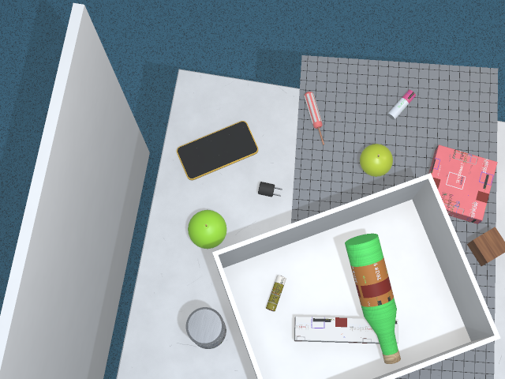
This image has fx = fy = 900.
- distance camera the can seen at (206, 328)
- Roughly 1.5 m.
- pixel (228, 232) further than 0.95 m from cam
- Yep.
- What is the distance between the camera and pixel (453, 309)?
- Roughly 1.7 m.
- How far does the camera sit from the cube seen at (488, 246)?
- Roughly 1.6 m.
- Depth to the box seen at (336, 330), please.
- Roughly 1.6 m.
